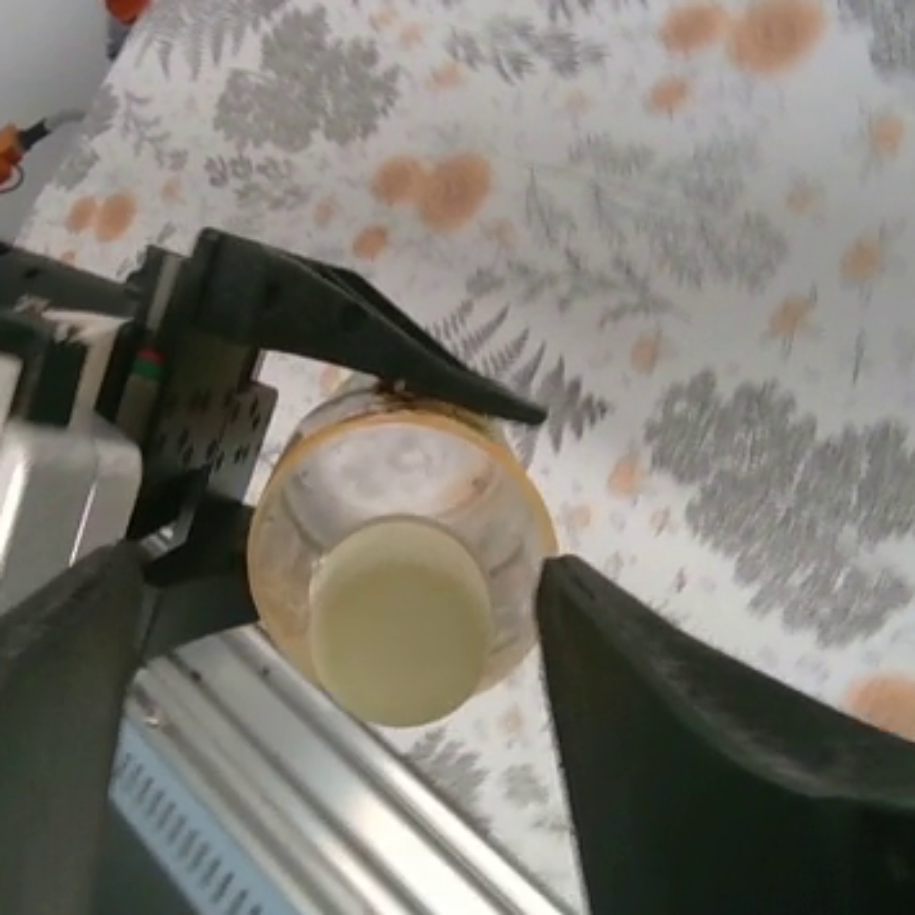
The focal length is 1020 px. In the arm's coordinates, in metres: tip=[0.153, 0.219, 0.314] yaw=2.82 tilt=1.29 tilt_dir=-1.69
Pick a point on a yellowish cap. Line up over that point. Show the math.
Yellowish cap: pixel (400, 627)
Where the gripper would land: (378, 583)
Gap right in the image: about 0.001 m
Gap up in the image: about -0.006 m
Image right, in the arm's axes = (cos(yaw), sin(yaw)) = (cos(2.82), sin(2.82)) = (-0.949, 0.316)
Image up, in the arm's axes = (-sin(yaw), cos(yaw)) = (-0.316, -0.949)
Move = gap right * image right + gap up * image up = 0.001 * (-0.949, 0.316) + (-0.006) * (-0.316, -0.949) = (0.001, 0.006) m
Target = tip + move = (0.153, 0.219) + (0.001, 0.006) = (0.154, 0.225) m
Distance to move = sqrt(0.001^2 + 0.006^2) = 0.006 m
Lined up before the move (within 0.02 m)? 0.006 < 0.02, so yes
